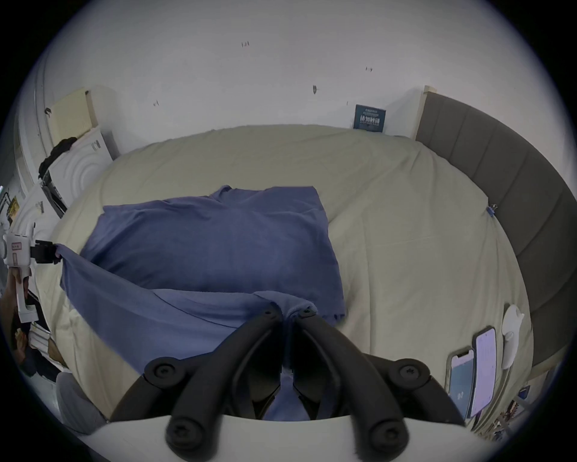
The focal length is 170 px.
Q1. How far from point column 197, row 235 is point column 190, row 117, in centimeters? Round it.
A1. About 95 cm

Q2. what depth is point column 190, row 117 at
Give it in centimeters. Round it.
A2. About 76 cm

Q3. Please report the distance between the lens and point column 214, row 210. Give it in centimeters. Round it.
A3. About 29 cm

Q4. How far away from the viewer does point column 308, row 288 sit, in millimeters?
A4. About 198 mm

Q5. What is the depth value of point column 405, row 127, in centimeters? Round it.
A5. About 71 cm

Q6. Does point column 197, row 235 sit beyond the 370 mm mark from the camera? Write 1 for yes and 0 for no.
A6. 0

